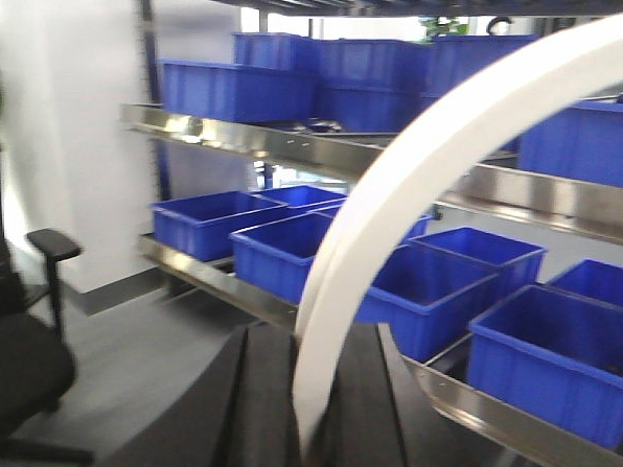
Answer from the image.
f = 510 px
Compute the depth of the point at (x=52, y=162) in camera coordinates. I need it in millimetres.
2193 millimetres
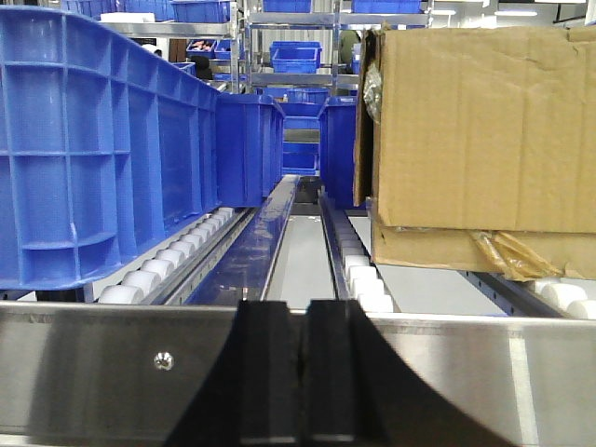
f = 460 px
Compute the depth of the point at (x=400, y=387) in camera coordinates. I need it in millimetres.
78 millimetres
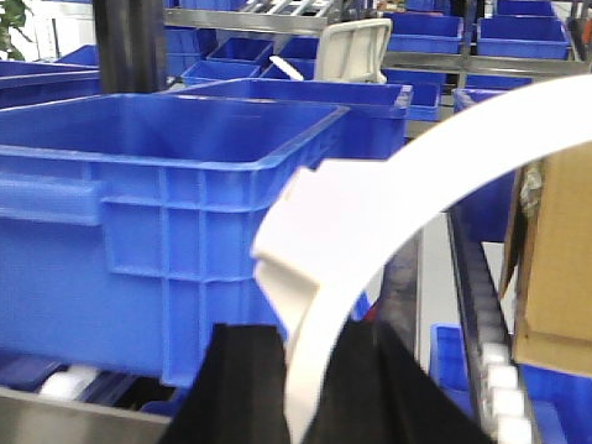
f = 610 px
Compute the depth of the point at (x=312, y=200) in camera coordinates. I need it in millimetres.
113 millimetres
